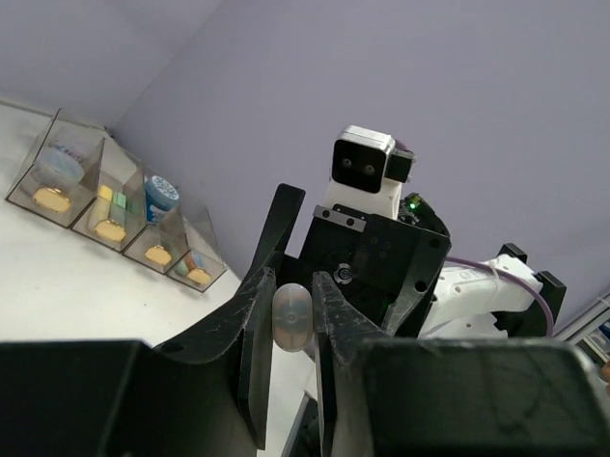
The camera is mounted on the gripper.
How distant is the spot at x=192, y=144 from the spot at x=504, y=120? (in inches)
26.4
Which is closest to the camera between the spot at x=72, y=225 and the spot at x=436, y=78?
spot at x=72, y=225
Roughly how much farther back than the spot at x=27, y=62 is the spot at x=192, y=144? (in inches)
9.6
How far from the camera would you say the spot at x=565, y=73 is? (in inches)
28.1
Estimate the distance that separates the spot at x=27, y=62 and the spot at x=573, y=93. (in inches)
38.6
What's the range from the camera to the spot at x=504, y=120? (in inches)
29.2
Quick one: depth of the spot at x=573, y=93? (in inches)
28.1
